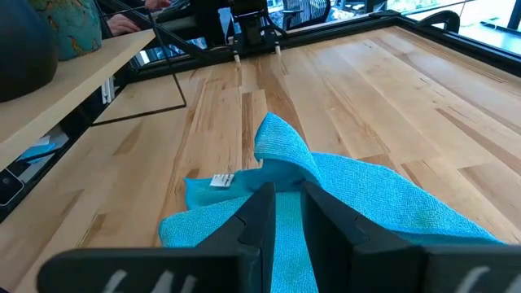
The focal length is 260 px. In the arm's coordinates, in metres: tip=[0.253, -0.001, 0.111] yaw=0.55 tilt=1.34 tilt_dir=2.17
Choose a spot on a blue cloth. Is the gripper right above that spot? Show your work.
Blue cloth: at (362, 183)
Where the gripper would land: below the picture
Offset right in the picture ≈ 0.059 m
Offset up in the picture ≈ 0.096 m
Picture right, in the arm's axes = (cos(yaw), sin(yaw)) = (cos(0.55), sin(0.55)) = (0.853, 0.523)
Picture up, in the arm's axes = (-sin(yaw), cos(yaw)) = (-0.523, 0.853)
Move = offset right × picture right + offset up × picture up = 0.059 × (0.853, 0.523) + 0.096 × (-0.523, 0.853) = (0.000, 0.113) m
New position = tip + move = (0.253, -0.001) + (0.000, 0.113) = (0.253, 0.112) m
Distance to move = √(0.000² + 0.113²) = 0.113 m
Lined up (within 0.02 m)? 0.113 ≥ 0.02, so no
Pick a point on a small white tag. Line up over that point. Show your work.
Small white tag: at (221, 180)
Where the gripper would land: below the picture
Offset right in the picture ≈ -0.085 m
Offset up in the picture ≈ 0.151 m
Picture right, in the arm's axes = (cos(yaw), sin(yaw)) = (cos(0.55), sin(0.55)) = (0.853, 0.523)
Picture up, in the arm's axes = (-sin(yaw), cos(yaw)) = (-0.523, 0.853)
Move = offset right × picture right + offset up × picture up = -0.085 × (0.853, 0.523) + 0.151 × (-0.523, 0.853) = (-0.151, 0.084) m
New position = tip + move = (0.253, -0.001) + (-0.151, 0.084) = (0.102, 0.083) m
Distance to move = √((-0.151)² + 0.084²) = 0.173 m
Lined up to begin with (within 0.02 m)? 0.173 ≥ 0.02, so no
